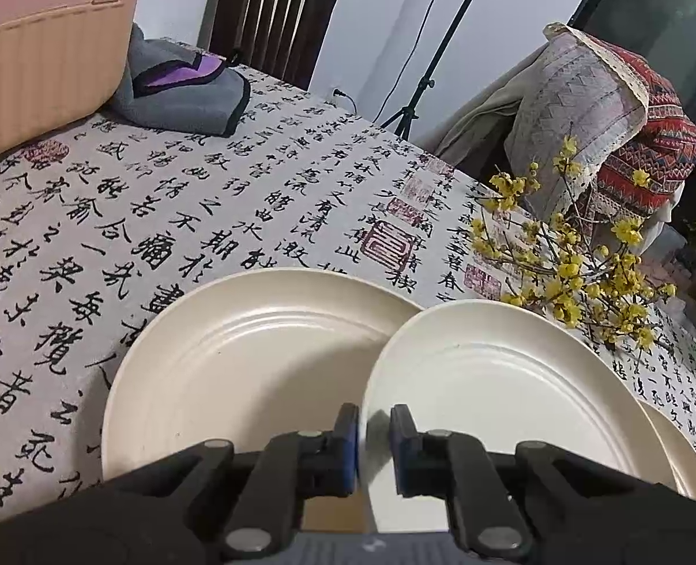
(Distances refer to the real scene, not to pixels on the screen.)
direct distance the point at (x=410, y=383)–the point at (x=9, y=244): 24.4 cm
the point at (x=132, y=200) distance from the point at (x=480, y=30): 155.5 cm
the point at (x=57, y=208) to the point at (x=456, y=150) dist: 101.5 cm
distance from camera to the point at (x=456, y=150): 108.1 cm
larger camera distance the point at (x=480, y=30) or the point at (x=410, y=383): The point at (x=480, y=30)
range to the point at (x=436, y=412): 18.4 cm
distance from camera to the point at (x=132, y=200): 27.0 cm
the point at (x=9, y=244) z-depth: 20.1 cm
